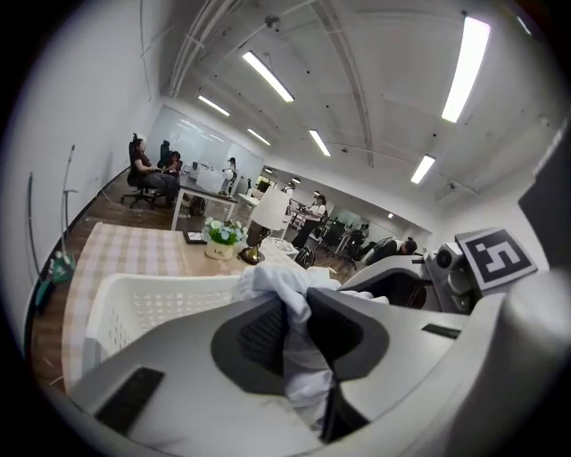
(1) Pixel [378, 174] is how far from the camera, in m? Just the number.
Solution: 3.85
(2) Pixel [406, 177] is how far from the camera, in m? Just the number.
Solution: 3.45
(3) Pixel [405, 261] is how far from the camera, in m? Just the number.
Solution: 0.13
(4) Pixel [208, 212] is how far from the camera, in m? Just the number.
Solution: 2.70
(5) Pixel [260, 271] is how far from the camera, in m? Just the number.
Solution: 0.10
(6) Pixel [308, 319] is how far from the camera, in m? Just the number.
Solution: 0.09
